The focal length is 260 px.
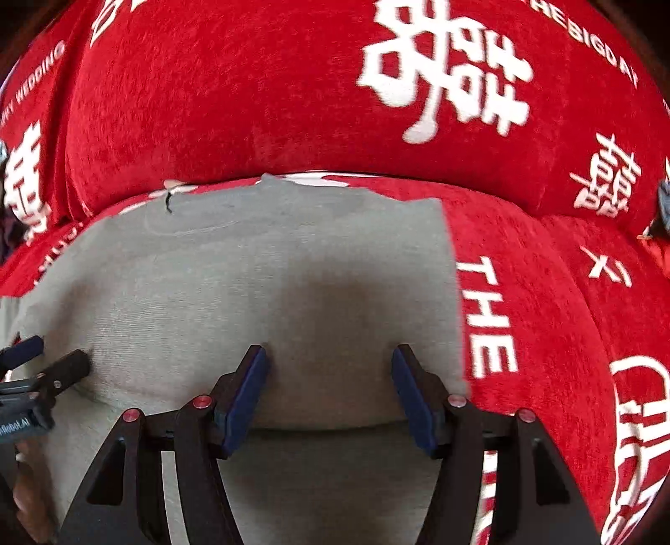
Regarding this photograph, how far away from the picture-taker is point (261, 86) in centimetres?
18.2

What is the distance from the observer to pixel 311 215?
0.201 m

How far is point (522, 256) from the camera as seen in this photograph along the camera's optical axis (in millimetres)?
188

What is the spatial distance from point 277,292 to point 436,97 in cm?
22.2

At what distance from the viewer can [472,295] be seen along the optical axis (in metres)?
0.157

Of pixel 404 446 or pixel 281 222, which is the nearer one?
pixel 404 446

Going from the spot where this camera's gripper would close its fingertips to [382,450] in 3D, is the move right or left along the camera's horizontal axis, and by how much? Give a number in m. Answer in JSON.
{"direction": "right", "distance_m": 0.022}

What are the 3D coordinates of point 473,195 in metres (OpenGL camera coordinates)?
(0.171, 0.107, -0.256)

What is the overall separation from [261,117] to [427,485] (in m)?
0.301

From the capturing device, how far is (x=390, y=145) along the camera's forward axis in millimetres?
227

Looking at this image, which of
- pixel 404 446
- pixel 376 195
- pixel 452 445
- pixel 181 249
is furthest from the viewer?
pixel 376 195

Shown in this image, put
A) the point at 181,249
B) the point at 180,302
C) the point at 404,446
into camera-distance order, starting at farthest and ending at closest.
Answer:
the point at 181,249, the point at 180,302, the point at 404,446

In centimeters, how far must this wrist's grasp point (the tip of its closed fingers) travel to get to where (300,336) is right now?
2.0

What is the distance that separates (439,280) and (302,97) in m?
0.199

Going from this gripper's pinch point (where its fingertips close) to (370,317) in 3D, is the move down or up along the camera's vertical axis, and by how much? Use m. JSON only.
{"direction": "up", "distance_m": 0.020}

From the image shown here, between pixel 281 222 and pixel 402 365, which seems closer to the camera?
pixel 402 365

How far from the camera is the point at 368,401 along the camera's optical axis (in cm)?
10.7

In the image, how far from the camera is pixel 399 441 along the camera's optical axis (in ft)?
0.311

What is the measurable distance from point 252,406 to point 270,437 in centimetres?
2.3

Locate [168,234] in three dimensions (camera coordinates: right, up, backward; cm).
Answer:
(-15.0, 4.8, -20.5)

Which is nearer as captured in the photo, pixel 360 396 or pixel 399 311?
pixel 360 396

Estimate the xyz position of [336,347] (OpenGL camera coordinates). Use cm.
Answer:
(0.4, -3.1, -12.7)

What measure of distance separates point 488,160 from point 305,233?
0.220m

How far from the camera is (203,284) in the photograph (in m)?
0.161

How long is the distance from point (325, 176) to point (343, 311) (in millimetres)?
193

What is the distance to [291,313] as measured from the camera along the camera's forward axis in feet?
0.472

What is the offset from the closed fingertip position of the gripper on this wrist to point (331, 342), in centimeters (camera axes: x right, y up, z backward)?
(0.0, 0.8, 0.0)
